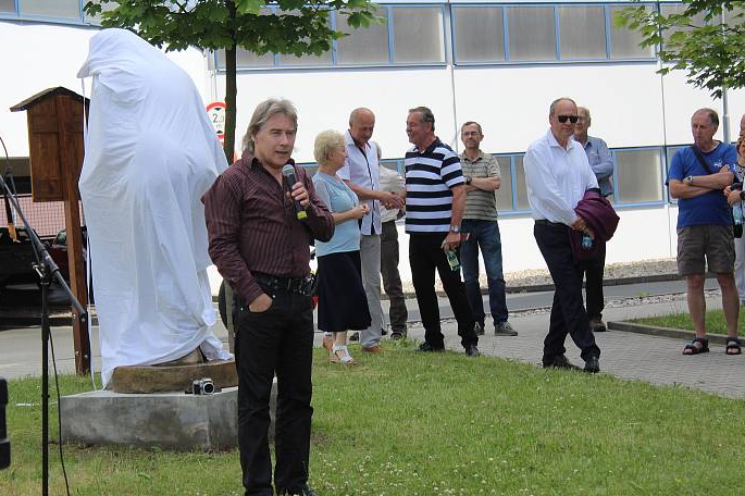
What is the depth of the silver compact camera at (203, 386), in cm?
865.6
